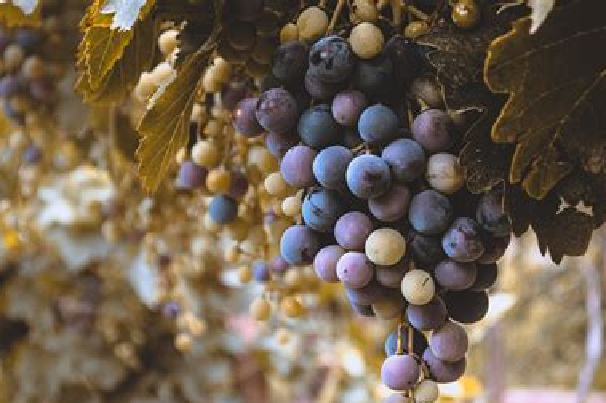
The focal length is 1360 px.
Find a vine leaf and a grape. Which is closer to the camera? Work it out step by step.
Vine leaf: at (170, 117), depth ~ 55.0 cm
Grape: at (368, 176), depth ~ 48.4 cm
Comparison: 48.4 < 55.0
Answer: grape
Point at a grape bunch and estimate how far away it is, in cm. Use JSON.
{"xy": [381, 199], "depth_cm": 49.7}
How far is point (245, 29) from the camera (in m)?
0.53
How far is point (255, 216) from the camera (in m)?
0.67
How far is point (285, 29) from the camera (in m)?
0.53
